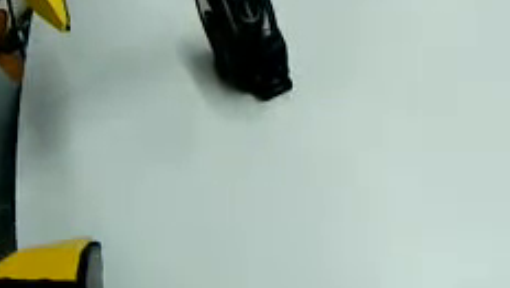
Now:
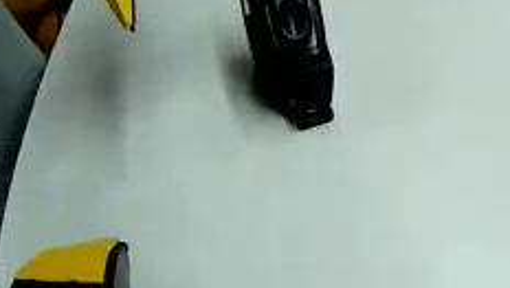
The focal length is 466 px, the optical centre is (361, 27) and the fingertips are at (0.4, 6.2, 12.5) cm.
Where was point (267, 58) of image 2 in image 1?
[227, 45]
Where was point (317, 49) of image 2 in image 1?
[270, 30]
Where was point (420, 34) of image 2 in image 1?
[355, 12]
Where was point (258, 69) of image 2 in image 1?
[218, 57]
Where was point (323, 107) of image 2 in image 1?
[283, 78]
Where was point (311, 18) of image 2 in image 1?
[262, 4]
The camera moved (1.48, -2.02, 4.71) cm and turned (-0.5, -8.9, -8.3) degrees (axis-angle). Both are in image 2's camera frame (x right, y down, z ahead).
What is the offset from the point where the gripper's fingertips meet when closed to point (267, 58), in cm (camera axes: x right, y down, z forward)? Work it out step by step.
Same point in image 1: (227, 45)
Lens distortion: small
With the camera's turn undone = (227, 45) rotated by (0.5, 8.9, 8.3) degrees = (302, 27)
Disparity in x = 302 - 267 = 35 px
Pixels from centre = 302 - 361 = -59 px
Depth = (focal length × move right - pixels from centre × move ahead) / disparity = (466 × 1.48 - (-59) × 4.71) / 35 = (689.68 - (-277.89)) / 35 = 967.57 / 35 = 27.6 cm
Right of the camera = (x - centre x) × depth / focal length = (267 - 361) × 27.6 / 466 = -5.6 cm
Down from the camera = (y - centre y) × depth / focal length = (58 - 27) × 27.6 / 466 = 1.8 cm
Offset = (right, down, depth) - fingertips = (-5.6, 1.8, 27.6) - (0.4, 6.2, 12.5) = (-6.0, -4.4, 15.1) cm
Between the fingers? no
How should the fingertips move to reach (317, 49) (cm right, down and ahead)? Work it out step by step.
Same point in image 1: (270, 30)
Lens distortion: small
With the camera's turn undone = (270, 30) rotated by (0.5, 8.9, 8.3) degrees = (344, 18)
Disparity in y = 18 - 49 = -31 px
Pixels from centre = 18 - 27 = -9 px
Depth = (focal length × move down - pixels from centre × move ahead) / disparity = (466 × (-2.02) - (-9) × 4.71) / (-31) = (-941.32 - (-42.39)) / (-31) = -898.93 / (-31) = 29.0 cm
Right of the camera = (x - centre x) × depth / focal length = (317 - 361) × 29.0 / 466 = -2.7 cm
Down from the camera = (y - centre y) × depth / focal length = (49 - 27) × 29.0 / 466 = 1.4 cm
Offset = (right, down, depth) - fingertips = (-2.7, 1.4, 29.0) - (0.4, 6.2, 12.5) = (-3.1, -4.8, 16.5) cm
Between the fingers? no
